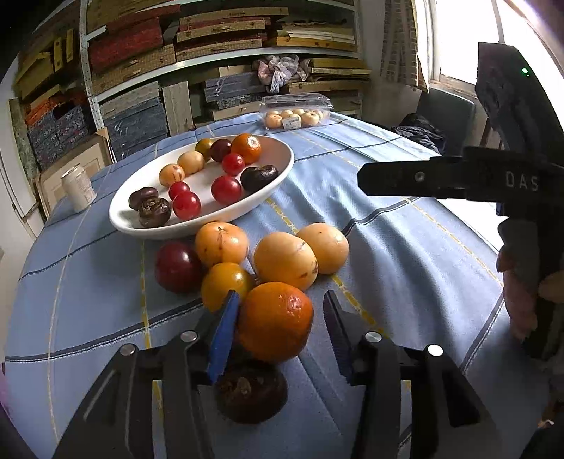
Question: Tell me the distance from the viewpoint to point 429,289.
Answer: 14.4 centimeters

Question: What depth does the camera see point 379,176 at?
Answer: 10.5 centimeters

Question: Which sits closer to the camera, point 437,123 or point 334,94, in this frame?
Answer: Point 437,123

